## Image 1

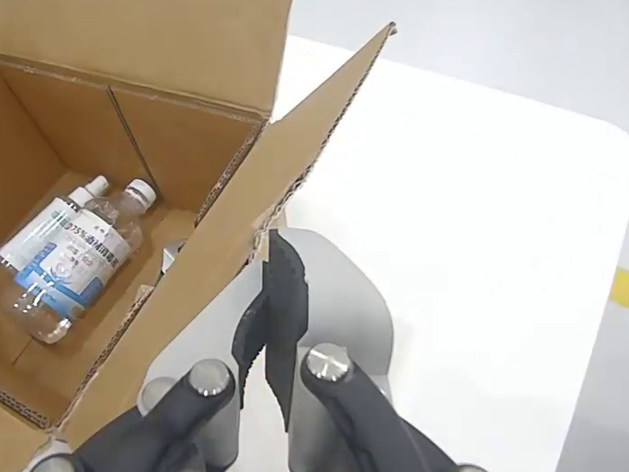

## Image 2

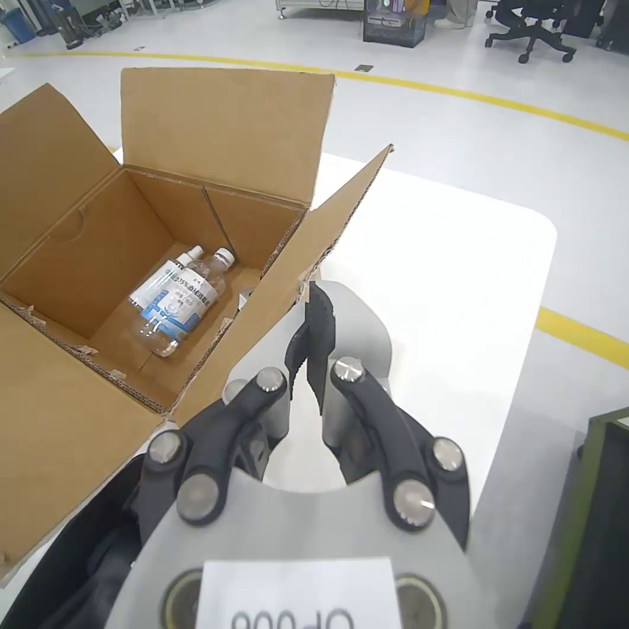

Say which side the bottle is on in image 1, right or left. left
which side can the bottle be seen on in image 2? left
